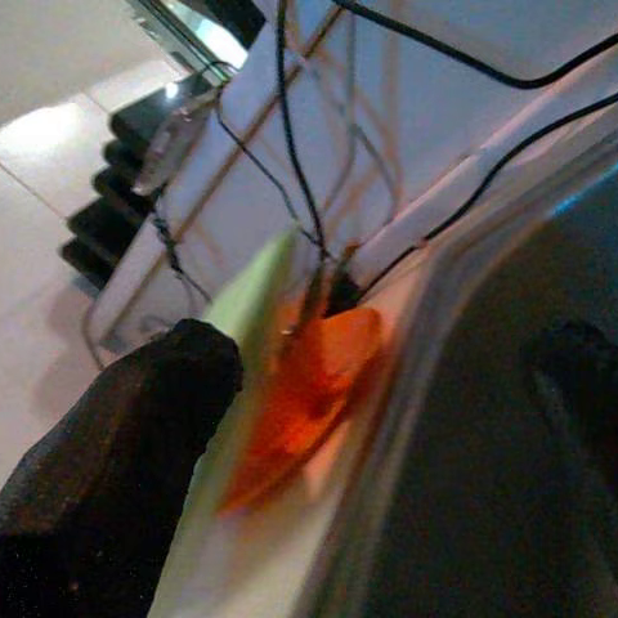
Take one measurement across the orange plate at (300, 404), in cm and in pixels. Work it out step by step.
Real size ≈ 17.5 cm
Opposite edges: (245, 505), (355, 308)
Size in the image = sqrt((355 - 245)^2 + (505 - 308)^2) = 226 px
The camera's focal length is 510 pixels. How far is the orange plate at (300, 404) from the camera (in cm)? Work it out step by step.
Depth = focal length * real size / size in the image = 510 * 17.5 / 226 = 39.5 cm
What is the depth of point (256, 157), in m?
0.49
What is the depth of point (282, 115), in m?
0.40
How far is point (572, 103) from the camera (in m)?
0.37
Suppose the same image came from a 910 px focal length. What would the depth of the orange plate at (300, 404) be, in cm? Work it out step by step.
Depth = focal length * real size / size in the image = 910 * 17.5 / 226 = 70.5 cm
